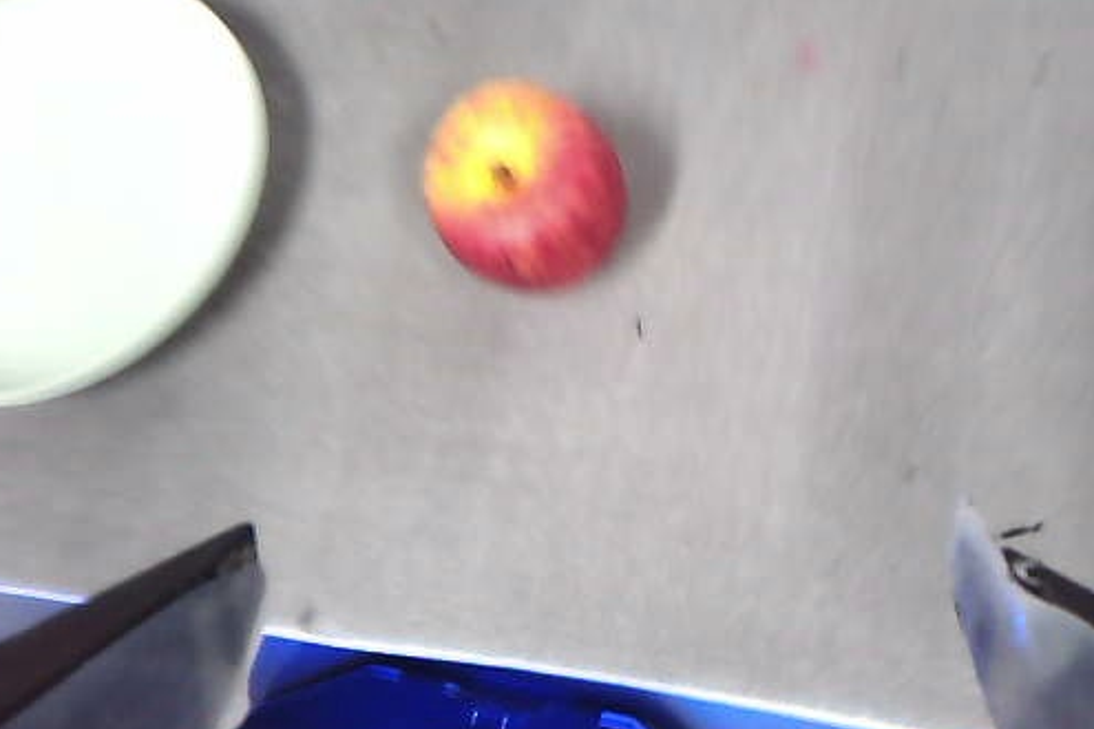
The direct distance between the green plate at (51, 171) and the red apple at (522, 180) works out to 23.8 cm.
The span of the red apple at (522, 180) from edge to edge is 7.4 cm.
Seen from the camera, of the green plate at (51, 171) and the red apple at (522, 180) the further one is the green plate.
